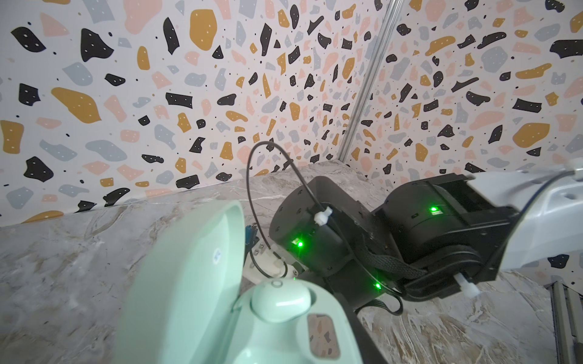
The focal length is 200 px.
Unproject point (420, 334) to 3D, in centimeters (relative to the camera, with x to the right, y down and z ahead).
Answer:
(23.0, 22.9, 35.1)

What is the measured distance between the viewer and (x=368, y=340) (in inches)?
2.53

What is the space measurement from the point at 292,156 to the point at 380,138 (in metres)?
0.37

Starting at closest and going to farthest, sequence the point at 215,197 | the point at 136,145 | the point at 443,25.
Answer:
1. the point at 136,145
2. the point at 215,197
3. the point at 443,25

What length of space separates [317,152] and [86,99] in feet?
2.24

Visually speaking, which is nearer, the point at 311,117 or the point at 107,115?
the point at 107,115

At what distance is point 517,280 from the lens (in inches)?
20.46

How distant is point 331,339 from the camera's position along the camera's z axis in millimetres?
61

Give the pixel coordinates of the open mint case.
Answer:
[189,267]

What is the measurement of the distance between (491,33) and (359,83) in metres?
0.36

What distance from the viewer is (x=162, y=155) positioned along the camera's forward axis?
46.9 centimetres

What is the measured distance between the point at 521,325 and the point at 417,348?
27.5 cm

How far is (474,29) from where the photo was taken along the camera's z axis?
57.7 centimetres

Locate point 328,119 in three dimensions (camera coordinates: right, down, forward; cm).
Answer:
(15.8, -26.2, 78.2)

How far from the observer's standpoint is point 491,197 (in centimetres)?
15.7

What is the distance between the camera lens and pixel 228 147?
1.863 feet

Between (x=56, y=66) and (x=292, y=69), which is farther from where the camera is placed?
(x=292, y=69)

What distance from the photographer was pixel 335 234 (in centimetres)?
16.1
